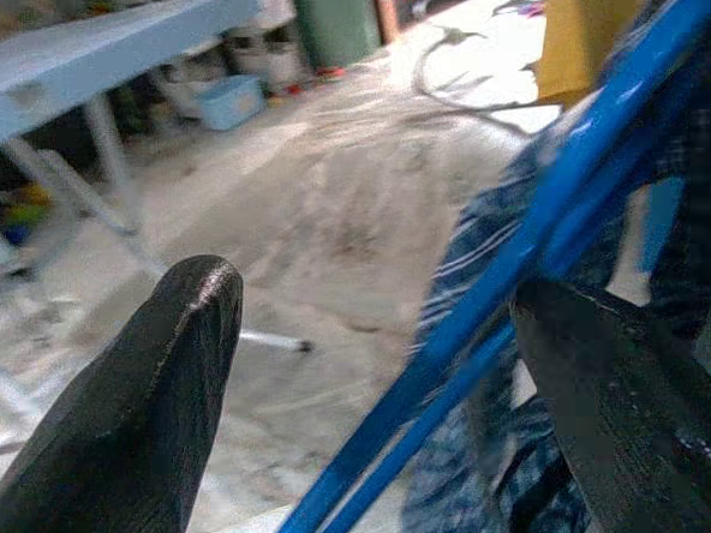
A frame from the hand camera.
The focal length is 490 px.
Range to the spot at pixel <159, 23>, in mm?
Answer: That's 589 millimeters.
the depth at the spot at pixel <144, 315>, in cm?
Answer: Somewhere near 7.4 centimeters.
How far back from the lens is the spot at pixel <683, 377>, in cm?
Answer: Roughly 6.3 centimeters from the viewpoint.
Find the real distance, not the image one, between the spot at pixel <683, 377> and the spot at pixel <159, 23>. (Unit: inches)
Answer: My estimate is 26.5 inches.
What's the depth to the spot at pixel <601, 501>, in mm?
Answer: Approximately 69 millimeters.
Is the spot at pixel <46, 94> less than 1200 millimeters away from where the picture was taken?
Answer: yep
